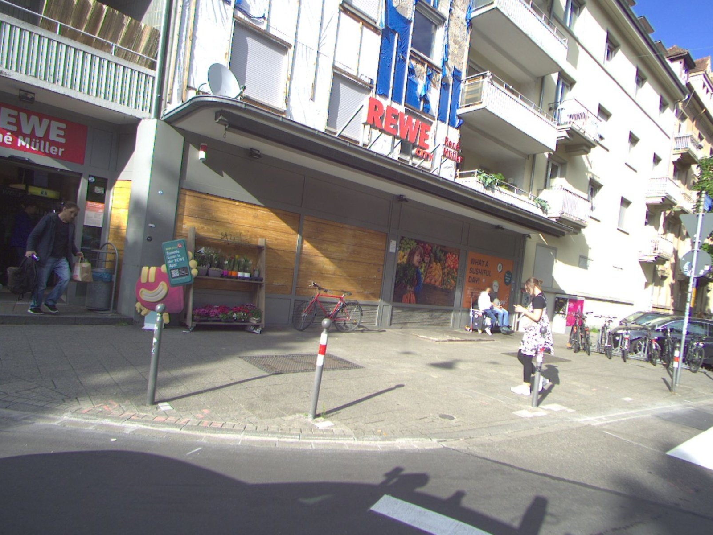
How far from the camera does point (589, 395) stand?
698cm

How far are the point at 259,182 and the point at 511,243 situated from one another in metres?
9.74

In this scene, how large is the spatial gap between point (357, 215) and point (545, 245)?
9760mm

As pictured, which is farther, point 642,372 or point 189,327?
point 642,372

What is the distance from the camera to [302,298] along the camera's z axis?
9958mm

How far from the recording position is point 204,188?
27.5 feet

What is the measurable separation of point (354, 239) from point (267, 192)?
2.58m

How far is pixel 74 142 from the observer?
8.00 meters

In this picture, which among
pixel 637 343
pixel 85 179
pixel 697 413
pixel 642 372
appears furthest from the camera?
pixel 637 343

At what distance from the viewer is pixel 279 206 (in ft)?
30.9

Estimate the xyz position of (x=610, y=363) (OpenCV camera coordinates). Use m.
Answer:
(6.59, 2.39, 11.11)

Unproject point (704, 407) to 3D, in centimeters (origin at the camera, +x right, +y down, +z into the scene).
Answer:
(595, 230, 726)

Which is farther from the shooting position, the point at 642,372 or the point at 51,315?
the point at 642,372

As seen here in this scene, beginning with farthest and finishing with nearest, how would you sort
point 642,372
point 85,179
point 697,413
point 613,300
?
point 613,300 → point 642,372 → point 85,179 → point 697,413

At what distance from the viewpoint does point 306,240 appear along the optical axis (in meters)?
9.96

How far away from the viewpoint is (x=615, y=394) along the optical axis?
7346 millimetres

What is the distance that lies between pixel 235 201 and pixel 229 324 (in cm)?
235

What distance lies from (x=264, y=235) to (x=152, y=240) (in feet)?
7.26

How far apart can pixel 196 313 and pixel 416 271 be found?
6.41m

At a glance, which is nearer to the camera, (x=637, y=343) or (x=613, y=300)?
(x=637, y=343)

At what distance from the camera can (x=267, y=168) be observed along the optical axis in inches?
363

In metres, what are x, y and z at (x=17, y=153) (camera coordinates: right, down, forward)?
(-5.59, -1.80, 7.51)

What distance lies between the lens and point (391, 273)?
1172cm
